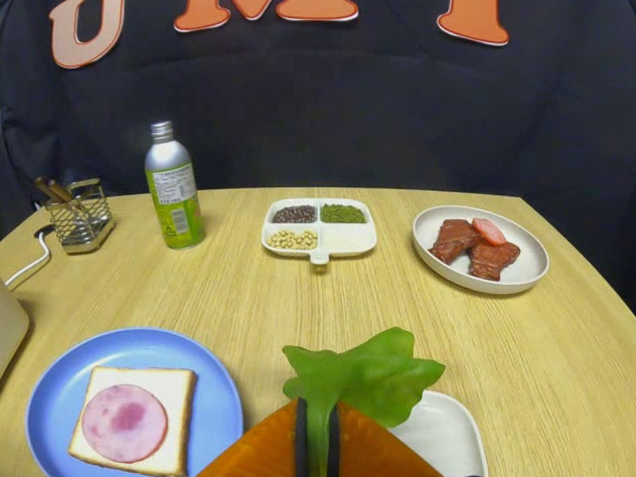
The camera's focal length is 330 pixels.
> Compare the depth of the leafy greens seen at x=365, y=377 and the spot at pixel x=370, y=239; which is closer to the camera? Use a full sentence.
In the comparison between the leafy greens seen at x=365, y=377 and the spot at pixel x=370, y=239, the closer to the camera is the leafy greens seen at x=365, y=377.
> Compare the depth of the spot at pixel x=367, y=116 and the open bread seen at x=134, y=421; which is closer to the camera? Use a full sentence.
In the comparison between the spot at pixel x=367, y=116 and the open bread seen at x=134, y=421, the closer to the camera is the open bread seen at x=134, y=421.
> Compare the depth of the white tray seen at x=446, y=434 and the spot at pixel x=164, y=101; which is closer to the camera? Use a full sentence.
In the comparison between the white tray seen at x=446, y=434 and the spot at pixel x=164, y=101, the closer to the camera is the white tray seen at x=446, y=434.
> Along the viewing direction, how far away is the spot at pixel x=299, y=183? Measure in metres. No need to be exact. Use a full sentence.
Along the camera's viewing axis, the spot at pixel x=299, y=183 is 0.71 m out.
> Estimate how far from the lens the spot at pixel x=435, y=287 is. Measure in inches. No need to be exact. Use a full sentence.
Seen from the camera, the spot at pixel x=435, y=287 lies at a depth of 15 in.
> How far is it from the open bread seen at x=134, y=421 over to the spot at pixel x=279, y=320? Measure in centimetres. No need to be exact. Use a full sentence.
The spot at pixel x=279, y=320 lies at a distance from the open bread seen at x=134, y=421 of about 19 cm.
